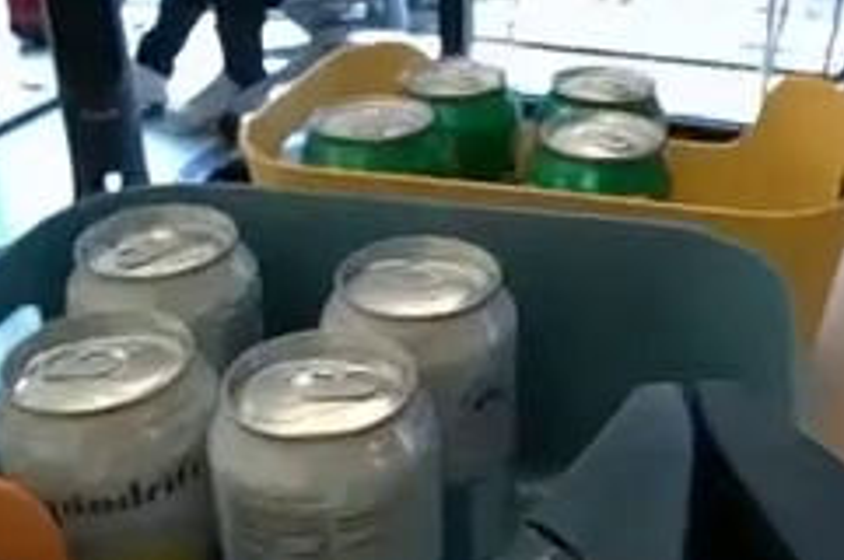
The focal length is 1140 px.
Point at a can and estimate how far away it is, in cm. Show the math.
Position in the image: (320, 439)
Edge pixels: (215, 484), (439, 484)
Size in the image = 439 - 215 = 224 px
Actual size ~ 6.2 cm
Distance = focal length * actual size / size in the image = 1140 * 6.2 / 224 = 31.6 cm
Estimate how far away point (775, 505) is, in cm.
7.8
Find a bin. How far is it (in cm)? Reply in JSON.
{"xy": [758, 183], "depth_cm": 60.6}
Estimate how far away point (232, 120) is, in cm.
334.0
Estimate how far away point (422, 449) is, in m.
0.320
